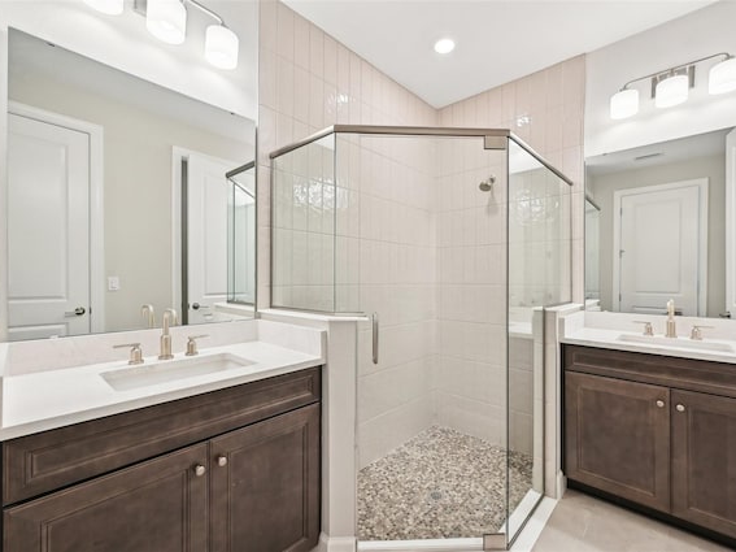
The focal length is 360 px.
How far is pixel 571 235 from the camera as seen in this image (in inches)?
96.2

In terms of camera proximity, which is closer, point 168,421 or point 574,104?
point 168,421

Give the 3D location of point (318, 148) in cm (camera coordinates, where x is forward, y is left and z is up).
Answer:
(185, 25, 64)

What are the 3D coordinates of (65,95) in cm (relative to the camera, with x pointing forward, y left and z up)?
(142, 115, 69)

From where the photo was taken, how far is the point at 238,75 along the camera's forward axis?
1897 millimetres

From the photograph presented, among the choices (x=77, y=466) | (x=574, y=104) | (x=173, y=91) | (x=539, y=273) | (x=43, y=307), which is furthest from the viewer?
(x=574, y=104)

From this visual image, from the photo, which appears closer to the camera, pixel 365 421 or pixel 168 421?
pixel 168 421

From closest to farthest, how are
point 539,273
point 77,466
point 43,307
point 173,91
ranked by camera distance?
point 77,466 → point 43,307 → point 173,91 → point 539,273

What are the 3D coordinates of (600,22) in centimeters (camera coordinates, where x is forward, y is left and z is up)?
(214, -139, 151)

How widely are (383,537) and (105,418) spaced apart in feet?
4.36

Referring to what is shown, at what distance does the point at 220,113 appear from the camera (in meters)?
1.84

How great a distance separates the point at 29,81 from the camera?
1342mm

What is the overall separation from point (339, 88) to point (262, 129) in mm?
720

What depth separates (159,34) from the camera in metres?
1.64

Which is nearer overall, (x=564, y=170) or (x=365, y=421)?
(x=365, y=421)

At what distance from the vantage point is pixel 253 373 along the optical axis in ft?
4.38

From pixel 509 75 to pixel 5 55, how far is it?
2.80 m

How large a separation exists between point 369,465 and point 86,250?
66.2 inches

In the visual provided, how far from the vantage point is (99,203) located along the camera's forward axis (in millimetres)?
1479

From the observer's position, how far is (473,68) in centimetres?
260

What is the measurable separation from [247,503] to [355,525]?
54 centimetres

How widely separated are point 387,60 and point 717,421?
109 inches

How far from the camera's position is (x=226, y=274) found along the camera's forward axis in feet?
6.12
